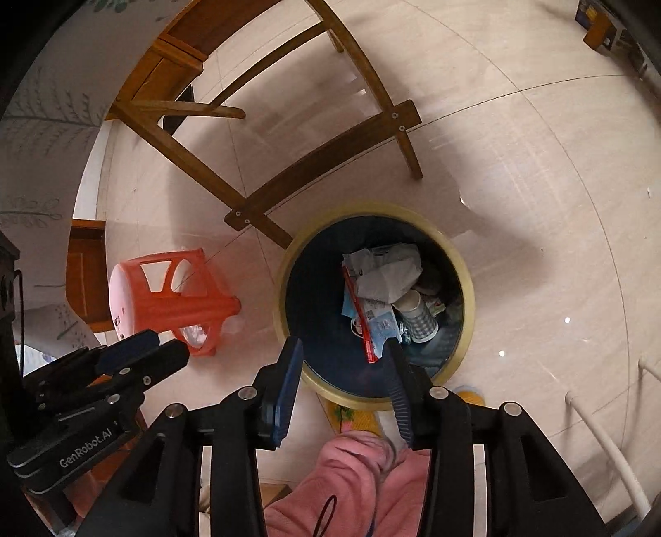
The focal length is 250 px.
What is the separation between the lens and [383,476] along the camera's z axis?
1.202 feet

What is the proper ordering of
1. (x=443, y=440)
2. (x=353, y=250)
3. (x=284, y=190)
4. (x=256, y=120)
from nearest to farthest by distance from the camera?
(x=443, y=440) → (x=353, y=250) → (x=284, y=190) → (x=256, y=120)

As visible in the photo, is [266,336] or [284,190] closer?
[284,190]

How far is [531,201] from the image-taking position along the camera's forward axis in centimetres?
39.1

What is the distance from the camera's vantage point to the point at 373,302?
15.49 inches

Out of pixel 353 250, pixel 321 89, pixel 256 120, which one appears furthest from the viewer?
pixel 256 120

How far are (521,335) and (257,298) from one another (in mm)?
657

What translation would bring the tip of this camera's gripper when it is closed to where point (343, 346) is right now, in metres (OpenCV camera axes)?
(0.005, 0.071, 0.295)

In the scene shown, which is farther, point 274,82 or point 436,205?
point 274,82

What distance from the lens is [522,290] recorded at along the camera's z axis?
1.343 feet

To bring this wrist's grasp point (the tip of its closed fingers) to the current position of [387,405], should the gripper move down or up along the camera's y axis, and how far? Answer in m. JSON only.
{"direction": "down", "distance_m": 0.108}

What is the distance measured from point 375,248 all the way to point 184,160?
0.392 meters

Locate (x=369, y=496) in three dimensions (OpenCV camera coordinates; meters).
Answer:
(0.048, 0.351, 0.308)

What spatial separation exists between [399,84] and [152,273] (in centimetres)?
119.9

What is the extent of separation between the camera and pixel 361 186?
0.546 m

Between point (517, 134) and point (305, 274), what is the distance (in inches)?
21.32

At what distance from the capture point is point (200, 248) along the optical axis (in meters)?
0.802

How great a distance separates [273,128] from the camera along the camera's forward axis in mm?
664

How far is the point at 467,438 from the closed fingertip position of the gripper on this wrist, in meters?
0.083

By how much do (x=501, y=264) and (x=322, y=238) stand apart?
13.93 inches

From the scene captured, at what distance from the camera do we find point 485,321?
0.444 metres

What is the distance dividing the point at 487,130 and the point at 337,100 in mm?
410

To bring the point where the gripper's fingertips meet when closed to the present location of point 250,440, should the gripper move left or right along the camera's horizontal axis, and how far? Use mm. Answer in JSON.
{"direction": "left", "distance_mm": 27}

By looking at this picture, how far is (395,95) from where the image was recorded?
0.499 metres

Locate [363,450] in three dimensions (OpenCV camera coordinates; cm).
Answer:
(4.5, 31.4, 40.0)

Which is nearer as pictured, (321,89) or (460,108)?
(460,108)

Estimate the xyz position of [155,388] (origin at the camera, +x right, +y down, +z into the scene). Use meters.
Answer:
(-0.996, 0.572, 1.020)
